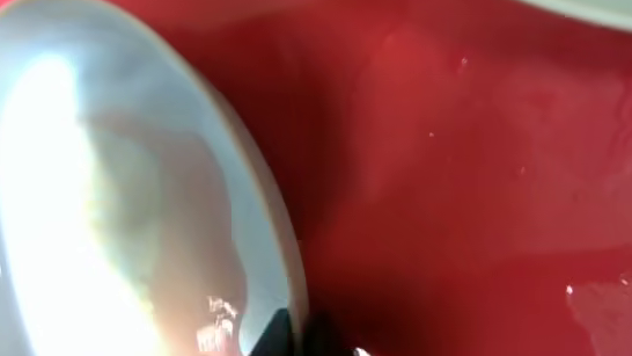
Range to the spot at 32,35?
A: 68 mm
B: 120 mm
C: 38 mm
B
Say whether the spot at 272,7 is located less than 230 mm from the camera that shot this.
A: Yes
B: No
A
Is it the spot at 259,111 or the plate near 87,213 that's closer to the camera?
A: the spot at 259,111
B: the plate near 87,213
A
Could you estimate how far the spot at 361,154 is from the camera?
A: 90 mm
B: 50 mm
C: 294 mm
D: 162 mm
A
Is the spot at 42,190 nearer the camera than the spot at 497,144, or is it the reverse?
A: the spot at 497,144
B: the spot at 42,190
A
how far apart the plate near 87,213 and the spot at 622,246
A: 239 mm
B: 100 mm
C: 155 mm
C
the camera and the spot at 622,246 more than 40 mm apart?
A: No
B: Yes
B
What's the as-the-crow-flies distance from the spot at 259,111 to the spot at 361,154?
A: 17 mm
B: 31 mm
B
